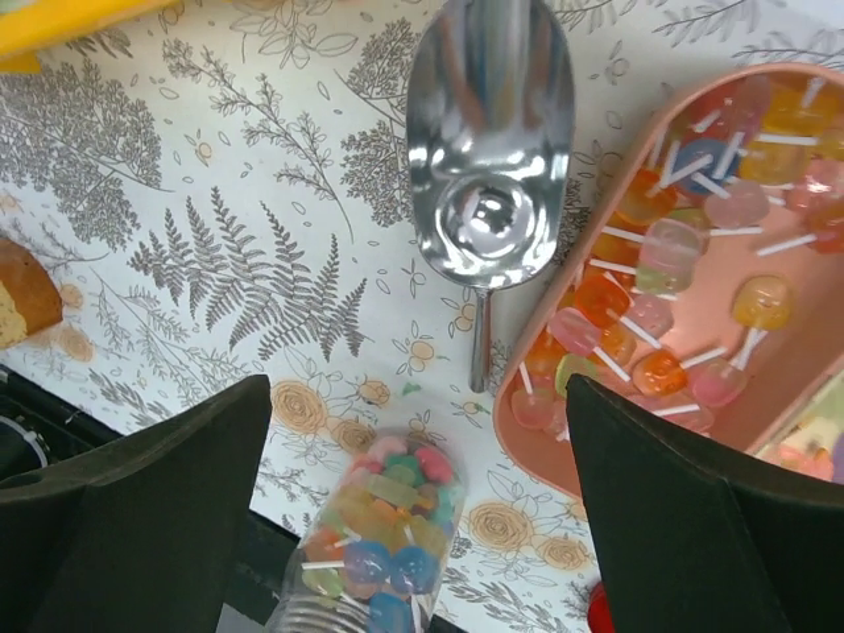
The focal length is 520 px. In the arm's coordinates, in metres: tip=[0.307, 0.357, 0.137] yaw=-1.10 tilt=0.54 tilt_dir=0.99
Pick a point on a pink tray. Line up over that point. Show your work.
Pink tray: pixel (798, 355)
Where the gripper would land: (491, 269)
Error right in the picture ≈ 0.129 m
Error up in the picture ≈ -0.017 m
Picture right, in the arm's axes = (cos(yaw), sin(yaw)) = (cos(-1.10), sin(-1.10)) = (0.454, -0.891)
Picture up, in the arm's axes = (-sin(yaw), cos(yaw)) = (0.891, 0.454)
Move = error right · picture right + error up · picture up = 0.129 · (0.454, -0.891) + (-0.017) · (0.891, 0.454) = (0.043, -0.123) m
New position = tip + move = (0.307, 0.357) + (0.043, -0.123) = (0.350, 0.234) m
Length of the move = √(0.043² + (-0.123)²) = 0.130 m
Lined up to begin with (within 0.02 m)? 0.130 ≥ 0.02, so no
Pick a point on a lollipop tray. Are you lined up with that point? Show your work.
Lollipop tray: pixel (695, 290)
Where the gripper would land: (491, 269)
Error right in the picture ≈ 0.091 m
Error up in the picture ≈ 0.000 m
Picture right, in the arm's axes = (cos(yaw), sin(yaw)) = (cos(-1.10), sin(-1.10)) = (0.454, -0.891)
Picture up, in the arm's axes = (-sin(yaw), cos(yaw)) = (0.891, 0.454)
Move = error right · picture right + error up · picture up = 0.091 · (0.454, -0.891) + 0.000 · (0.891, 0.454) = (0.041, -0.081) m
New position = tip + move = (0.307, 0.357) + (0.041, -0.081) = (0.348, 0.276) m
Length of the move = √(0.041² + (-0.081)²) = 0.091 m
Lined up (within 0.02 m)? 0.091 ≥ 0.02, so no
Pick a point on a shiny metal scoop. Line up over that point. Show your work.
Shiny metal scoop: pixel (491, 91)
Where the gripper would land: (491, 269)
Error right in the picture ≈ 0.007 m
Error up in the picture ≈ 0.078 m
Picture right, in the arm's axes = (cos(yaw), sin(yaw)) = (cos(-1.10), sin(-1.10)) = (0.454, -0.891)
Picture up, in the arm's axes = (-sin(yaw), cos(yaw)) = (0.891, 0.454)
Move = error right · picture right + error up · picture up = 0.007 · (0.454, -0.891) + 0.078 · (0.891, 0.454) = (0.073, 0.029) m
New position = tip + move = (0.307, 0.357) + (0.073, 0.029) = (0.380, 0.386) m
Length of the move = √(0.073² + 0.029²) = 0.079 m
Lined up to begin with (within 0.02 m)? 0.079 ≥ 0.02, so no
